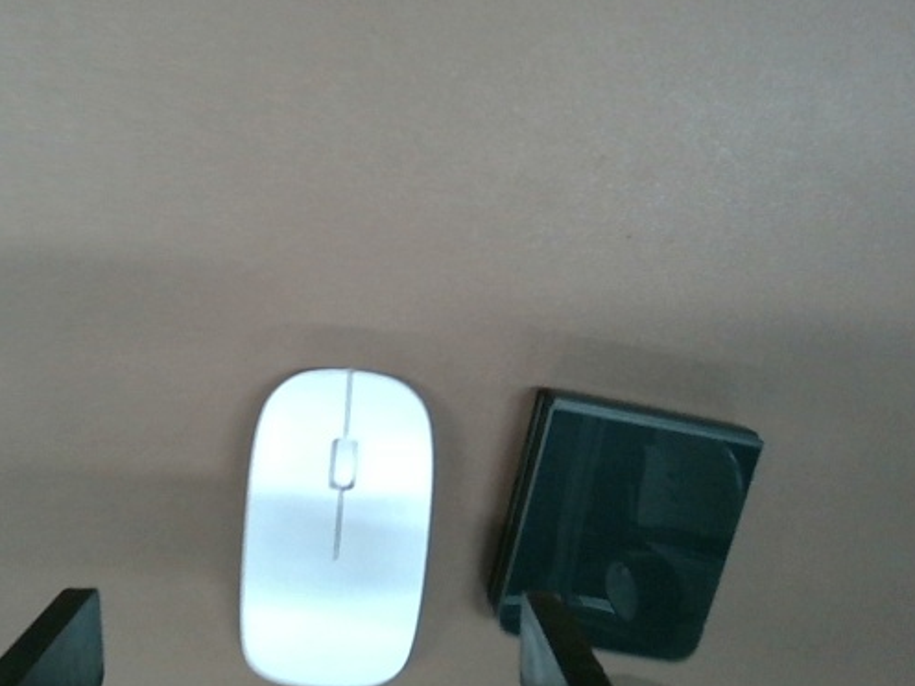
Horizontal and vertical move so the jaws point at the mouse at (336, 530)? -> right by 0.4 centimetres and up by 0.6 centimetres
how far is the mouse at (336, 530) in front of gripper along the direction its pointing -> 5.4 centimetres
